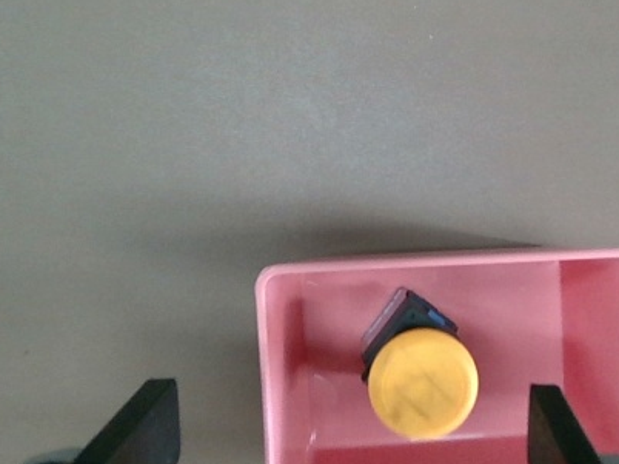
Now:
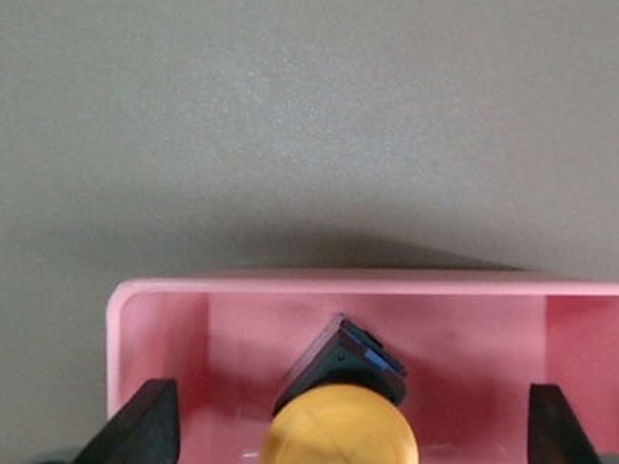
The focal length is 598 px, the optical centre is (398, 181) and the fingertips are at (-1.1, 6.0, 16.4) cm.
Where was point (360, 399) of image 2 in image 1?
[435, 337]
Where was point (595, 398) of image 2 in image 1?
[598, 338]
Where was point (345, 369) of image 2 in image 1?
[416, 324]
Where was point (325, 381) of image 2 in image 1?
[407, 329]
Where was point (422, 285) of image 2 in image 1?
[463, 259]
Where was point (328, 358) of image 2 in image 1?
[402, 317]
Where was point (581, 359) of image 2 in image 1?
[587, 310]
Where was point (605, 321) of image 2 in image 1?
[603, 278]
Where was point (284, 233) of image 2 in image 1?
[355, 227]
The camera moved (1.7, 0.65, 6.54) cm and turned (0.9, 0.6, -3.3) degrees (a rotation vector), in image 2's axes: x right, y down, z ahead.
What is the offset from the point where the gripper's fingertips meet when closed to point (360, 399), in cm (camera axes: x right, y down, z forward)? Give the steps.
In image 1: (435, 337)
Lens distortion: small
Corrected for the turn = (435, 337) rotated by (-0.9, -0.6, 3.3) degrees = (420, 349)
Parallax in x = 420 - 360 = 60 px
Pixels from centre = 420 - 398 = 22 px
Depth = (focal length · move right - pixels from centre · move ahead) / parallax = (598 · 1.7 - 22 · 6.54) / 60 = (1016.6 - 143.88) / 60 = 872.72 / 60 = 14.5 cm
Right of the camera = (x - centre x) · depth / focal length = (360 - 398) · 14.5 / 598 = -0.9 cm
Down from the camera = (y - centre y) · depth / focal length = (399 - 181) · 14.5 / 598 = 5.3 cm
Offset = (right, down, depth) - fingertips = (-0.9, 5.3, 14.5) - (-1.1, 6.0, 16.4) = (0.2, -0.7, -1.9) cm
Between the fingers? yes
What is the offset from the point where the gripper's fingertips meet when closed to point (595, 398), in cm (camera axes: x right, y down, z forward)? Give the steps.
In image 1: (598, 338)
Lens distortion: small
Corrected for the turn = (598, 338) rotated by (-0.9, -0.6, 3.3) degrees = (582, 359)
Parallax in y = 359 - 398 = -39 px
Pixels from centre = 359 - 181 = 178 px
Depth = (focal length · move down - pixels from centre · move ahead) / parallax = (598 · 0.65 - 178 · 6.54) / (-39) = (388.7 - 1164.12) / (-39) = -775.42 / (-39) = 19.9 cm
Right of the camera = (x - centre x) · depth / focal length = (595 - 398) · 19.9 / 598 = 6.6 cm
Down from the camera = (y - centre y) · depth / focal length = (398 - 181) · 19.9 / 598 = 7.2 cm
Offset = (right, down, depth) - fingertips = (6.6, 7.2, 19.9) - (-1.1, 6.0, 16.4) = (7.7, 1.2, 3.5) cm
Between the fingers? no
